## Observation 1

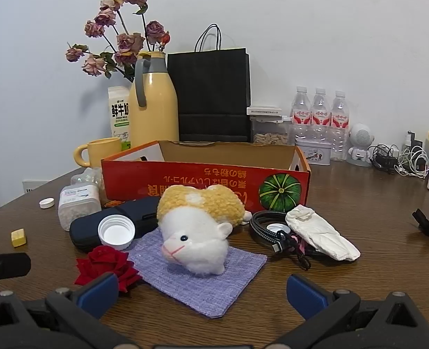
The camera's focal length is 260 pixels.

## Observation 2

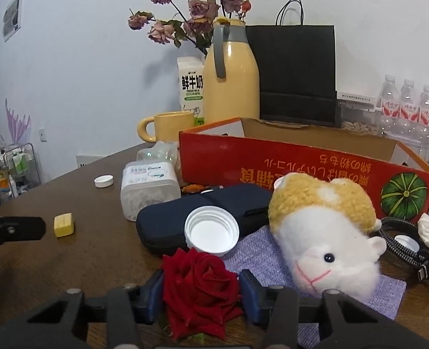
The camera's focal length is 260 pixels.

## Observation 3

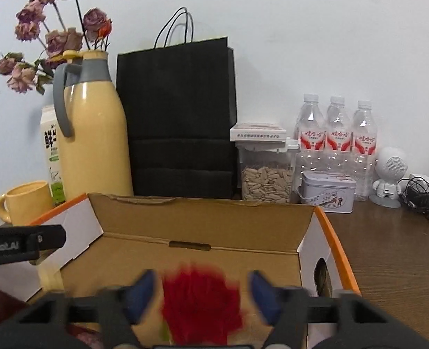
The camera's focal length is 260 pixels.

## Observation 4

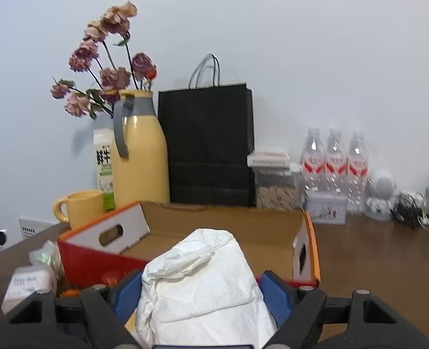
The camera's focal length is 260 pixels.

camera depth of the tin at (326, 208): 572 millimeters
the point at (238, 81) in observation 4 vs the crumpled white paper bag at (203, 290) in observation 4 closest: the crumpled white paper bag at (203, 290) in observation 4
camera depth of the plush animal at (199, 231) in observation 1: 230 millimeters
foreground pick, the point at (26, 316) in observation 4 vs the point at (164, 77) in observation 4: the point at (26, 316) in observation 4
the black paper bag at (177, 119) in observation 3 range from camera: 511 millimeters
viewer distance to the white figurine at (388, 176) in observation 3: 496 millimeters
